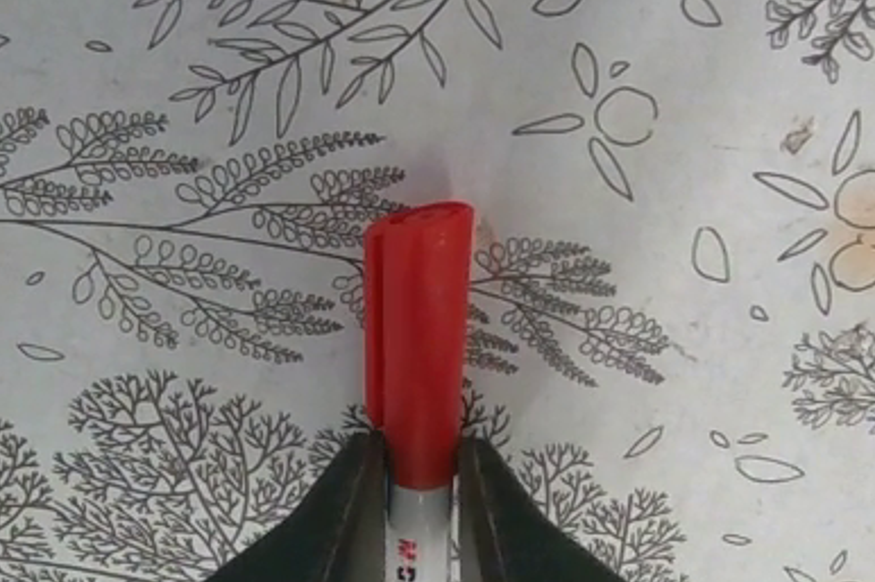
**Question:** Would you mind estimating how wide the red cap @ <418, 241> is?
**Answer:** Close to 1.4 cm.

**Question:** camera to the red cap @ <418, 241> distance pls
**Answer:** 12.8 cm, roughly.

